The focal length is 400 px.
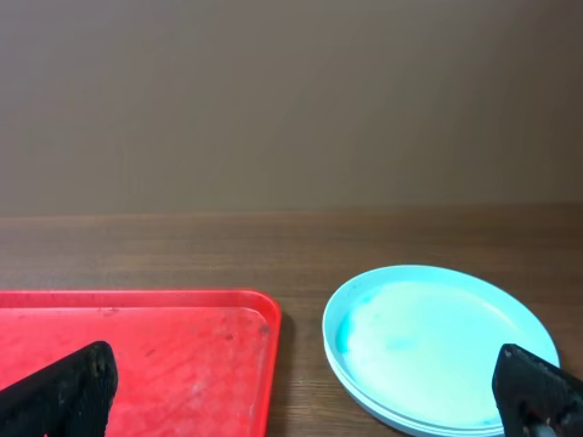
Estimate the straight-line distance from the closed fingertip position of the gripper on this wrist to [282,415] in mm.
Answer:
229

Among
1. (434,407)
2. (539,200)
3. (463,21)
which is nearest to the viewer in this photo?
(434,407)

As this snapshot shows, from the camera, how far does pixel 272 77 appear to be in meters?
0.546

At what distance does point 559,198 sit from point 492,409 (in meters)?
0.450

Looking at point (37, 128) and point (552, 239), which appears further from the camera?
point (37, 128)

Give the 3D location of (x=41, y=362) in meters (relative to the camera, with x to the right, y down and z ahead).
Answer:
(-0.222, 0.128, 0.356)

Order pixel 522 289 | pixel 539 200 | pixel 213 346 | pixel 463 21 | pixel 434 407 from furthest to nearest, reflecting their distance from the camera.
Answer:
pixel 539 200
pixel 463 21
pixel 522 289
pixel 213 346
pixel 434 407

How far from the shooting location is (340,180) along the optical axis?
60.6cm

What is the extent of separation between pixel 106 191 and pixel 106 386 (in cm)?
61.0

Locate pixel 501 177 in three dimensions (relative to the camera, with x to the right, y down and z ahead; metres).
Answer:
(0.320, -0.062, 0.588)

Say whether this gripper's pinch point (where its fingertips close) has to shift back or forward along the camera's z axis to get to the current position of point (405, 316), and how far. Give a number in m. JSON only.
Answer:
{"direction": "forward", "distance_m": 0.271}

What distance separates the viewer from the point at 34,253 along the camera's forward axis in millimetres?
555

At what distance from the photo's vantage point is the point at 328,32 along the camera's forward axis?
516 millimetres

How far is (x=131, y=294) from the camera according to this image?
423mm

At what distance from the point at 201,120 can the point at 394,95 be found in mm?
280

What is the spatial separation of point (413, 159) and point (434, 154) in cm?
3.1

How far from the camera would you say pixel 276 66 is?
540 mm

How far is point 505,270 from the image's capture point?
44.7 centimetres

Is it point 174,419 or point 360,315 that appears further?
point 360,315

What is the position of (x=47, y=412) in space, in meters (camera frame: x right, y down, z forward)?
(-0.044, 0.035, 0.072)

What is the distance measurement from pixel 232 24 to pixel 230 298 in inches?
14.01

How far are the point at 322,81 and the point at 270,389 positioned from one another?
1.333 feet

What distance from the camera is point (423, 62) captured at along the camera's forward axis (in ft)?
1.719

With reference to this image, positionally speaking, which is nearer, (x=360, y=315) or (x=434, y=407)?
(x=434, y=407)

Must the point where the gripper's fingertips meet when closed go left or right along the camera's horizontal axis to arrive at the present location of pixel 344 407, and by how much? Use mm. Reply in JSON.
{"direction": "right", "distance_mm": 37}

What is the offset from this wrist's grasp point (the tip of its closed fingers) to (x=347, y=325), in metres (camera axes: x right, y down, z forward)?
(0.048, 0.063, 0.262)

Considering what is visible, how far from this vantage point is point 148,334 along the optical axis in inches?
15.03
